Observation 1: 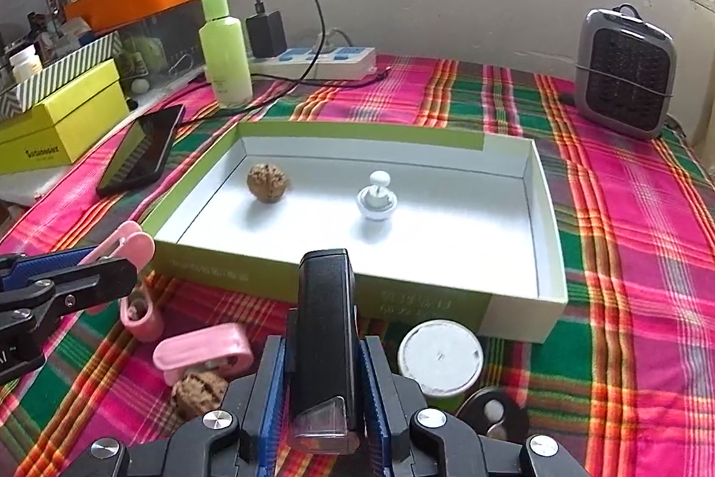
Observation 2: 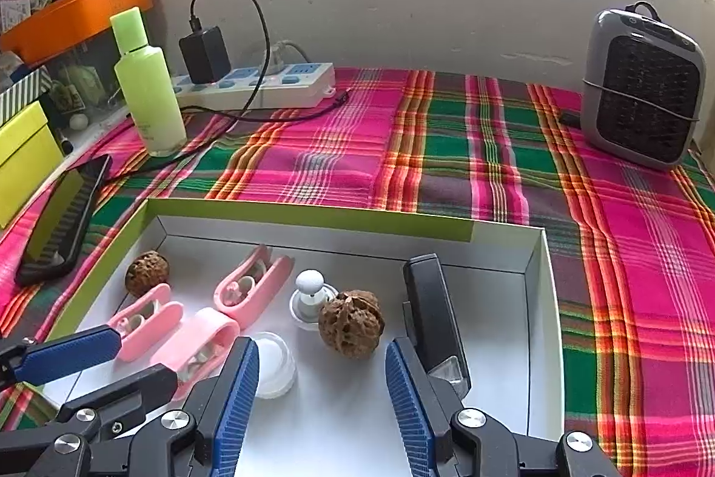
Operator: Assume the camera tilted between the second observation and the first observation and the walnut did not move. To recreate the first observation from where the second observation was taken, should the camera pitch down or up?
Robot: Down
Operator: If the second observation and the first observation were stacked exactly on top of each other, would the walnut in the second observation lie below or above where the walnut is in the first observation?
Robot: Below
